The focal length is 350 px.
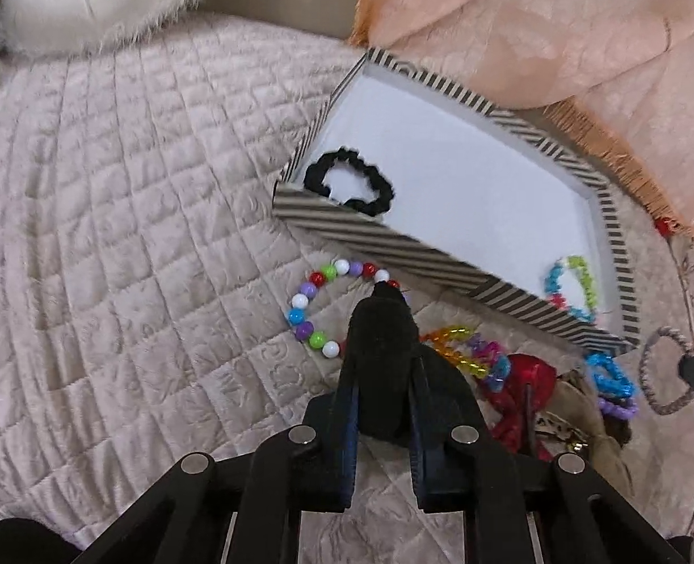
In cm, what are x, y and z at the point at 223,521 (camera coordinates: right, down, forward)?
(-2.9, 5.2, 6.1)

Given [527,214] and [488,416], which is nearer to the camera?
[488,416]

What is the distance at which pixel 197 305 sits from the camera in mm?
188

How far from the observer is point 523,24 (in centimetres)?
30.1

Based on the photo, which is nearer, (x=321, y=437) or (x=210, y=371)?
(x=321, y=437)

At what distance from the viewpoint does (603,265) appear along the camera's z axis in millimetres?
309

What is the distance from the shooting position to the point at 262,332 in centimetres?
19.2

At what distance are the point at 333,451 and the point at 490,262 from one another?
23.0cm

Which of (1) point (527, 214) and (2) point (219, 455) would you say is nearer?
(2) point (219, 455)

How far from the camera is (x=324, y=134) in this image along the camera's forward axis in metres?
0.271

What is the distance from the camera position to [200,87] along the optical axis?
27.1cm

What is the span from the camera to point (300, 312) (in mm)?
197

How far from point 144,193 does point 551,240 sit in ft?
1.166

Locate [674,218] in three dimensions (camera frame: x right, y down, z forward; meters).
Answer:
(0.651, -0.133, 0.461)

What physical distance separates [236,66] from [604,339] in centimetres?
43.1

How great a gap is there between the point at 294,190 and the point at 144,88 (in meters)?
0.215

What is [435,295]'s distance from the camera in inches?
9.29
